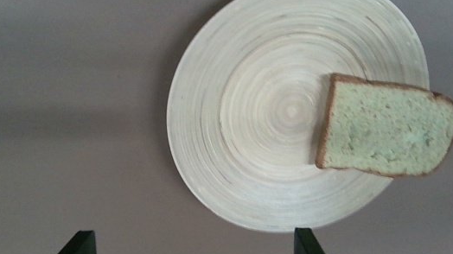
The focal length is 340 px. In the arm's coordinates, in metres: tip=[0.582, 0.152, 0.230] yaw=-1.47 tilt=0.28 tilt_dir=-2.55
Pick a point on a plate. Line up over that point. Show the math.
Plate: at (251, 84)
Spot straight below the gripper: (182, 105)
Error right in the image ≈ 0.080 m
Error up in the image ≈ 0.014 m
Image right, in the arm's axes = (cos(yaw), sin(yaw)) = (cos(-1.47), sin(-1.47)) = (0.101, -0.995)
Image up, in the arm's axes = (-sin(yaw), cos(yaw)) = (0.995, 0.101)
Move = error right × image right + error up × image up = 0.080 × (0.101, -0.995) + 0.014 × (0.995, 0.101) = (0.022, -0.078) m
Target = tip + move = (0.582, 0.152) + (0.022, -0.078) = (0.604, 0.074) m
Length of the move = √(0.022² + (-0.078)²) = 0.081 m
Already lined up (within 0.02 m)? 0.081 ≥ 0.02, so no
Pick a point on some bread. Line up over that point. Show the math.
Bread: at (385, 129)
Spot straight below the gripper: (182, 105)
Error right in the image ≈ 0.231 m
Error up in the image ≈ -0.038 m
Image right, in the arm's axes = (cos(yaw), sin(yaw)) = (cos(-1.47), sin(-1.47)) = (0.101, -0.995)
Image up, in the arm's axes = (-sin(yaw), cos(yaw)) = (0.995, 0.101)
Move = error right × image right + error up × image up = 0.231 × (0.101, -0.995) + (-0.038) × (0.995, 0.101) = (-0.014, -0.234) m
Target = tip + move = (0.582, 0.152) + (-0.014, -0.234) = (0.568, -0.082) m
Length of the move = √((-0.014)² + (-0.234)²) = 0.234 m
Already lined up (within 0.02 m)? 0.234 ≥ 0.02, so no
